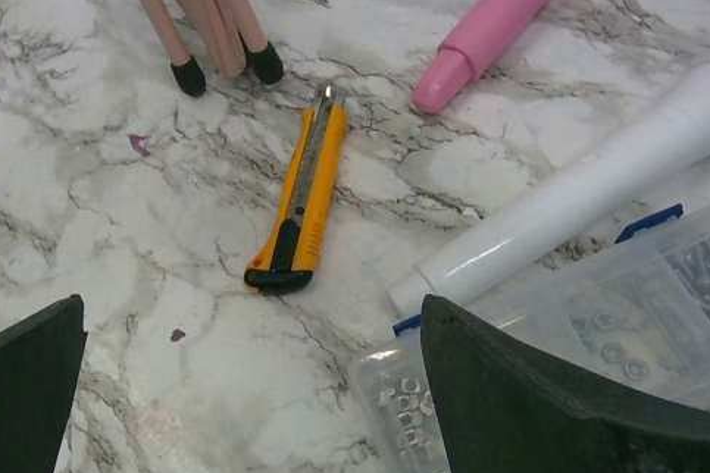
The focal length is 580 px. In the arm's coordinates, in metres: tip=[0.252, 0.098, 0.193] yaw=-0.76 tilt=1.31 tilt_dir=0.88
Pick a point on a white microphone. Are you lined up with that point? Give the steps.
White microphone: at (690, 125)
Where the gripper would land if lowered vertically: (344, 410)
Offset right in the picture ≈ 0.184 m
Offset up in the picture ≈ 0.121 m
Picture right, in the arm's axes = (cos(yaw), sin(yaw)) = (cos(-0.76), sin(-0.76)) = (0.725, -0.689)
Picture up, in the arm's axes = (-sin(yaw), cos(yaw)) = (0.689, 0.725)
Move = offset right × picture right + offset up × picture up = 0.184 × (0.725, -0.689) + 0.121 × (0.689, 0.725) = (0.217, -0.039) m
New position = tip + move = (0.252, 0.098) + (0.217, -0.039) = (0.469, 0.059) m
Distance to move = √(0.217² + (-0.039)²) = 0.220 m
Lined up (within 0.02 m)? 0.220 ≥ 0.02, so no
